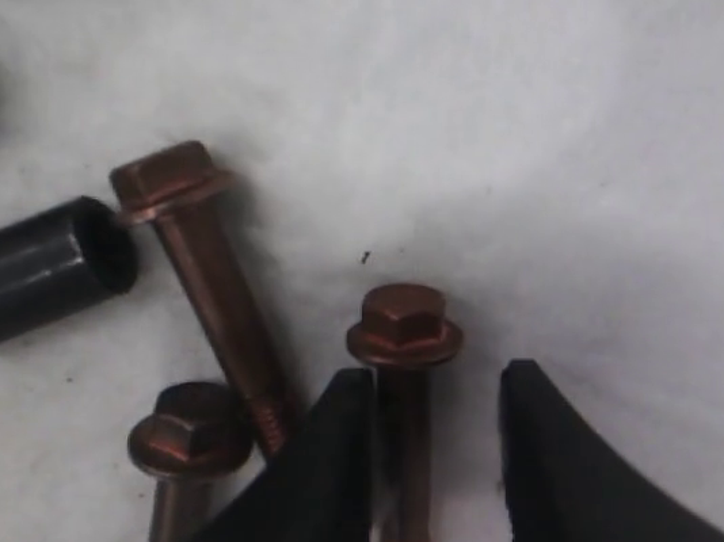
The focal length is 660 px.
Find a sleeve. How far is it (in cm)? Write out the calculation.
Position in the image: (56, 266)
Edges: (34, 216), (73, 314)
Size in the image = sqrt((73 - 34)^2 + (314 - 216)^2) = 105 px
Actual size: about 1.6 cm
Depth = focal length * actual size / size in the image = 660 * 1.6 / 105 = 10.1 cm
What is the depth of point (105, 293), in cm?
10.5
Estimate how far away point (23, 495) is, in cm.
12.3
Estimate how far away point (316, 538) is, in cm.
7.0
